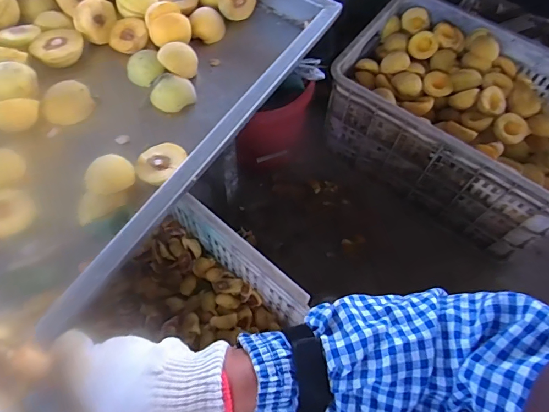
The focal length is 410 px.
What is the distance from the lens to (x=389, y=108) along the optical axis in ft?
2.557

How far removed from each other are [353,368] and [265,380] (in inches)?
2.39

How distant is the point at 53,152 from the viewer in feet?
1.710

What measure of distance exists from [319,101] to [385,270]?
51.4 centimetres

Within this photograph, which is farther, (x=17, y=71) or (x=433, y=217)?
(x=433, y=217)

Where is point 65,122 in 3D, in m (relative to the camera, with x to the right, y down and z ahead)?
(-0.274, -0.111, 0.545)

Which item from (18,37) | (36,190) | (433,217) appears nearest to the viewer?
(36,190)

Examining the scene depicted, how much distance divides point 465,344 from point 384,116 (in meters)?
0.596

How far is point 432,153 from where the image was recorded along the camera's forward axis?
31.67 inches

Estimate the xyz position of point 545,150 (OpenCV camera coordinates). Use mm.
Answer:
(593, -122, 874)

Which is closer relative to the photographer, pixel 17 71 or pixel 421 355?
pixel 421 355

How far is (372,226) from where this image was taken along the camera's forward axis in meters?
1.080

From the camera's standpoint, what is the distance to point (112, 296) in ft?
1.377

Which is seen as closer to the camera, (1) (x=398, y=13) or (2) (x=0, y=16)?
(2) (x=0, y=16)

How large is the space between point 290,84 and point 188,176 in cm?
39.6

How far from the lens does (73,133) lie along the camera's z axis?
1.774 feet

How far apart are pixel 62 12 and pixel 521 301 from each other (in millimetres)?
684

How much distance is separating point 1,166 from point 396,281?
0.943 m

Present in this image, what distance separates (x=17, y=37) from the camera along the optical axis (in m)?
0.570

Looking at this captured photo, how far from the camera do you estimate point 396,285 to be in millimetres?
1131

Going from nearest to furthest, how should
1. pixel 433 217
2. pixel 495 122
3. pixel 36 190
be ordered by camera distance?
pixel 36 190, pixel 495 122, pixel 433 217

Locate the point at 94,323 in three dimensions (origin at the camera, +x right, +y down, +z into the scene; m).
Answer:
(-0.169, 0.109, 0.404)

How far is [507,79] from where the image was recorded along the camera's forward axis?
849 millimetres
